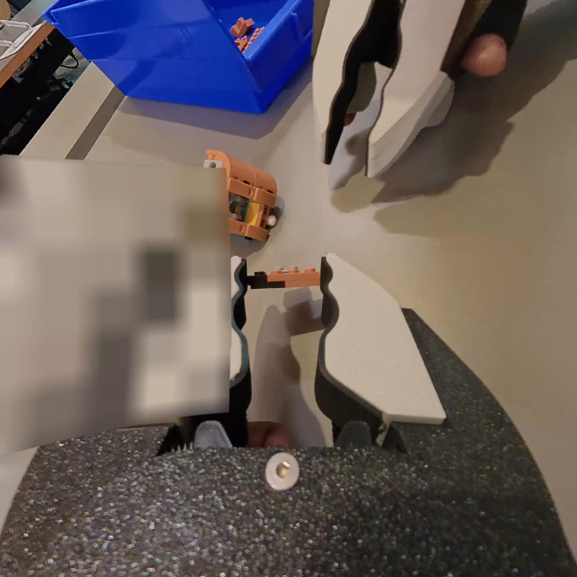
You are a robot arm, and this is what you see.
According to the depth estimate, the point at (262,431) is 11.2 centimetres from the camera.
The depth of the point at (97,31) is 27.3 centimetres.
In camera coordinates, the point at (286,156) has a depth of 22.7 centimetres.
